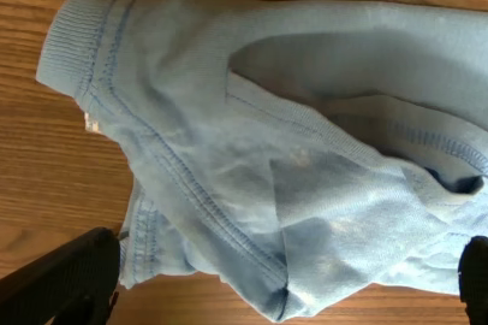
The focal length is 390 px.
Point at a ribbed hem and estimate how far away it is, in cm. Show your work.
Location: (67, 57)
Edges: (49, 34), (96, 48)
Span in the image = √((96 − 49)² + (48 − 34)²) = 49 px
Physical span ≈ 1.9 cm
Depth = focal length × physical span / span in the image = 390 × 1.9 / 49 = 15.1 cm
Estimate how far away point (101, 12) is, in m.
0.145
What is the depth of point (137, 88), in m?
0.147
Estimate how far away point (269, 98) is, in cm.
14.6
